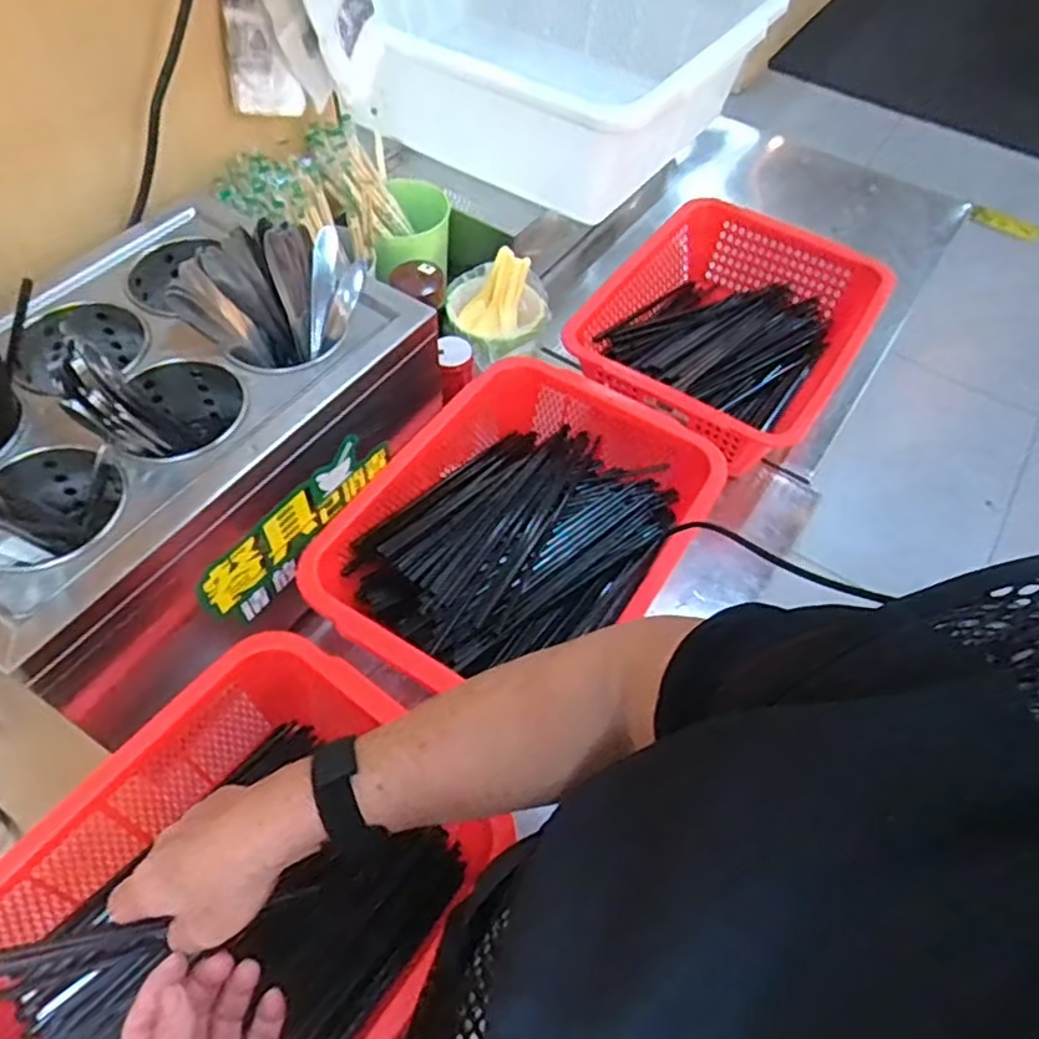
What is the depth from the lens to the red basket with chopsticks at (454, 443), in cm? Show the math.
Edges: (645, 407), (388, 668)
Physical span across the line of sight ≈ 33.0 cm
Span in the image = √((645 - 388)² + (668 - 407)²) = 366 px
Focal length ≈ 750 px
Depth = focal length × physical span / span in the image = 750 × 33.0 / 366 = 67.6 cm
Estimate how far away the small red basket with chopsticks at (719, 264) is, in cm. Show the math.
Edges: (882, 263), (731, 477)
Physical span across the line of sight ≈ 30.1 cm
Span in the image = √((882 - 731)² + (477 - 263)²) = 262 px
Depth = focal length × physical span / span in the image = 750 × 30.1 / 262 = 86.2 cm
